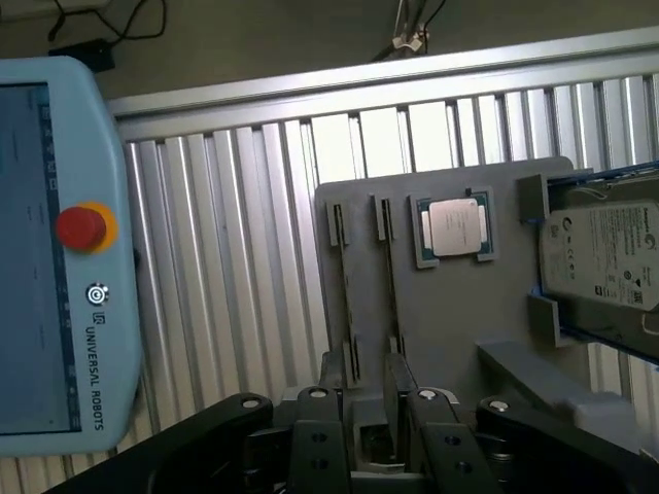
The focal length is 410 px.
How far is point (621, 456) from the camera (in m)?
0.08
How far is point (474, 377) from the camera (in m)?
0.33
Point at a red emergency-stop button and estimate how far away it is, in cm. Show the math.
Position in the image: (78, 225)
Opposite edges: (80, 207), (80, 250)
Size in pixels = 250 − 207 = 43 px
True size ≈ 3.0 cm
Distance from the camera = focal length × true size ÷ size in pixels = 410 × 3.0 ÷ 43 = 28.6 cm
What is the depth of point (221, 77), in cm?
118.2
